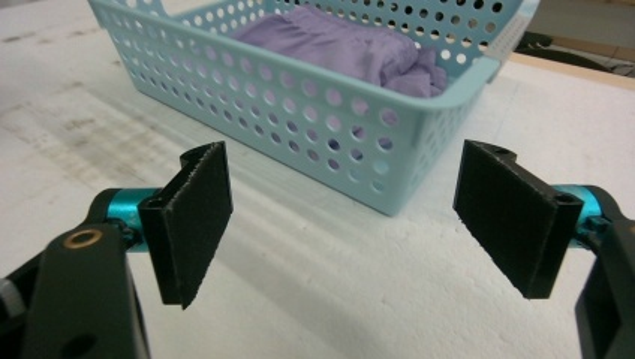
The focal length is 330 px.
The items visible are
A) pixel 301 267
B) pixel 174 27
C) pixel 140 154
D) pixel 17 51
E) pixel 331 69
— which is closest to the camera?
pixel 301 267

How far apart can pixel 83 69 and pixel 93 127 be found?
0.124 metres

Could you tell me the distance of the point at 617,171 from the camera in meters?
0.224

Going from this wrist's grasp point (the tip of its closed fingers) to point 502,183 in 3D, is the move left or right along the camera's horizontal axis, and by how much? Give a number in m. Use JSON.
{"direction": "right", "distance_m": 0.042}

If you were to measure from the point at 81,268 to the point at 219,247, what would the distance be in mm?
121

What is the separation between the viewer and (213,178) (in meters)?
0.098

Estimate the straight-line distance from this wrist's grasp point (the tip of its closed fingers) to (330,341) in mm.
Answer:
71

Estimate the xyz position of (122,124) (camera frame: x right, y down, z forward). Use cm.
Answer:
(-15.7, -4.4, 26.1)

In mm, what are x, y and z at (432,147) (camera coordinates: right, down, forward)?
(65, -18, 184)

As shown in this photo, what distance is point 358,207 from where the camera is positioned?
7.83 inches

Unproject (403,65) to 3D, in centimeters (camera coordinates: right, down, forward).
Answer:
(7.6, -10.1, 28.7)

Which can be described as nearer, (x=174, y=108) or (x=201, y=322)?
(x=201, y=322)

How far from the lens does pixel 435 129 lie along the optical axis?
15.9 centimetres

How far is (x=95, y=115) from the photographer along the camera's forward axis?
0.270 meters

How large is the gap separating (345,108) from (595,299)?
121 millimetres

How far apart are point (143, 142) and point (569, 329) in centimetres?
28.0

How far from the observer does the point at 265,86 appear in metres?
0.188

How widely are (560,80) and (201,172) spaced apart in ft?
1.224

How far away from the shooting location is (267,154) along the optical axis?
231mm

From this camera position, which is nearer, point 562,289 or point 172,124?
point 562,289

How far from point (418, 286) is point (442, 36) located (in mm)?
246

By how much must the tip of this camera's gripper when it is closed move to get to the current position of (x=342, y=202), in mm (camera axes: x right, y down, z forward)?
(7, 8, 89)

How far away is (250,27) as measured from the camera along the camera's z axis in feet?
1.068

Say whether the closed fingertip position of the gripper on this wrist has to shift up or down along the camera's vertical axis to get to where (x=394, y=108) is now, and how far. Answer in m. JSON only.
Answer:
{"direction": "up", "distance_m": 0.038}

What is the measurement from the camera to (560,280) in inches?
6.42

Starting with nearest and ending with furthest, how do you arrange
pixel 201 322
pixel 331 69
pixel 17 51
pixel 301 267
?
pixel 201 322 < pixel 301 267 < pixel 331 69 < pixel 17 51

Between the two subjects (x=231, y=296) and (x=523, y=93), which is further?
(x=523, y=93)
